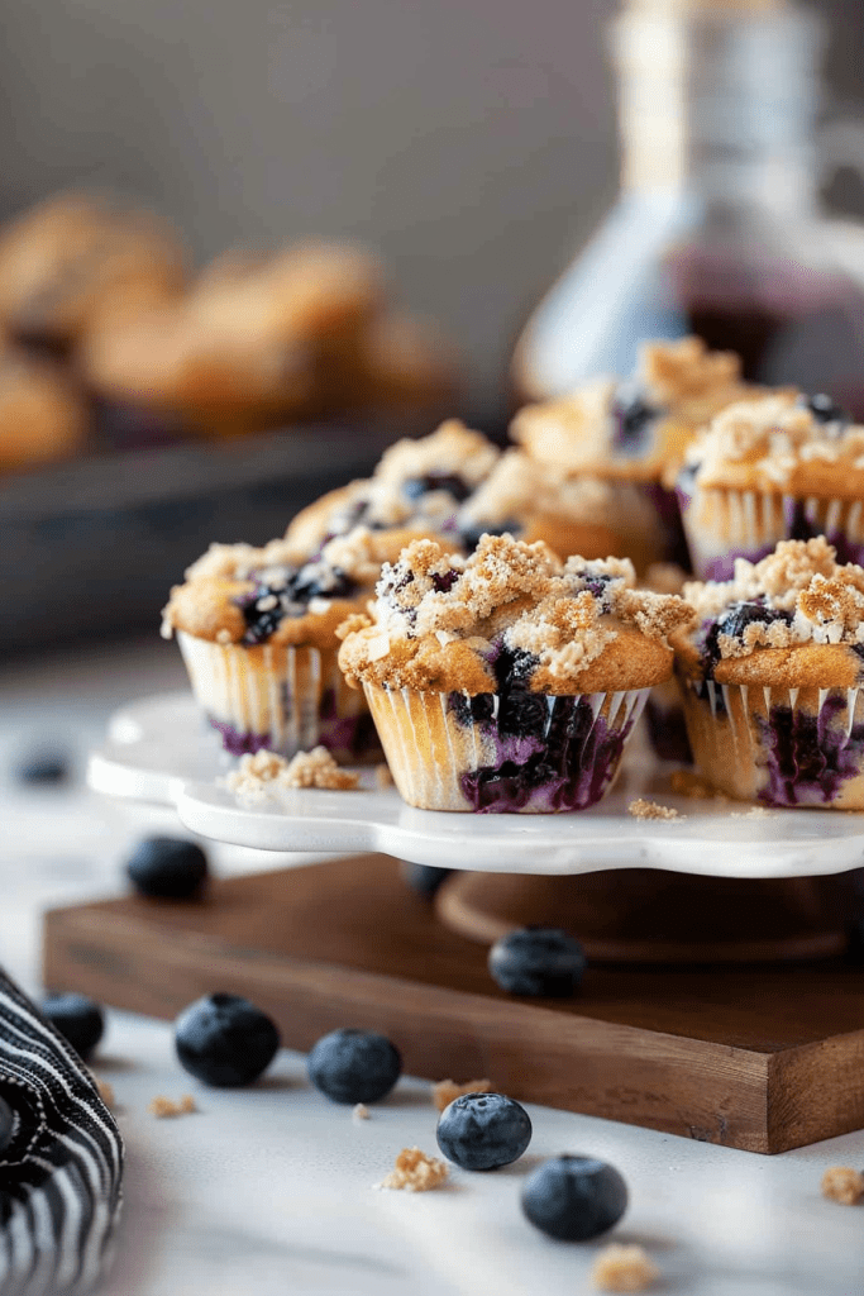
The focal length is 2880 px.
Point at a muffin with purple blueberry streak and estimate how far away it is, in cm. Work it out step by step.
Pixel: (507, 673)
Edge pixels: (349, 682), (671, 656)
Size in the image = sqrt((671 - 349)**2 + (682 - 656)**2) = 323 px
Real size ~ 6.4 cm
Depth = focal length * real size / size in the image = 2880 * 6.4 / 323 = 57.1 cm
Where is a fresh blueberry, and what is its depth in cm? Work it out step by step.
Pixel: (574, 1197)
Edge pixels: (523, 1199), (626, 1196)
Size in the image = sqrt((626 - 523)**2 + (1199 - 1196)**2) = 103 px
Real size ~ 1.8 cm
Depth = focal length * real size / size in the image = 2880 * 1.8 / 103 = 50.3 cm
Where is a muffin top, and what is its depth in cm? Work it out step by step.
Pixel: (510, 623)
Edge pixels: (347, 623), (685, 623)
Size in the image = 685 - 347 = 338 px
Real size ~ 6.6 cm
Depth = focal length * real size / size in the image = 2880 * 6.6 / 338 = 56.2 cm
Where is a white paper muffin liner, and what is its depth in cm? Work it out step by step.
Pixel: (504, 748)
Edge pixels: (382, 746), (624, 748)
Size in the image = sqrt((624 - 382)**2 + (748 - 746)**2) = 242 px
Real size ~ 4.8 cm
Depth = focal length * real size / size in the image = 2880 * 4.8 / 242 = 57.1 cm
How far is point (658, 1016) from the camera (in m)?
0.569
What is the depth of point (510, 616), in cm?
56.9
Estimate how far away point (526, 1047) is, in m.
0.578
